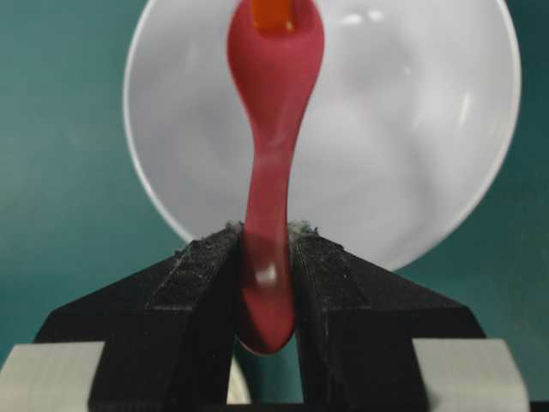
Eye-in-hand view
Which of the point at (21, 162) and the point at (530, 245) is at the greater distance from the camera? The point at (21, 162)
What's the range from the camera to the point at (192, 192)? 254 mm
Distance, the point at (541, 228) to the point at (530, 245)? 9 mm
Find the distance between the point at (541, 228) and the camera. 256 mm
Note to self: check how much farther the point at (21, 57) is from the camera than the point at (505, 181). 74 mm
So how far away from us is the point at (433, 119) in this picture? 246 mm
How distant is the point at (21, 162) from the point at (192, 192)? 141 mm
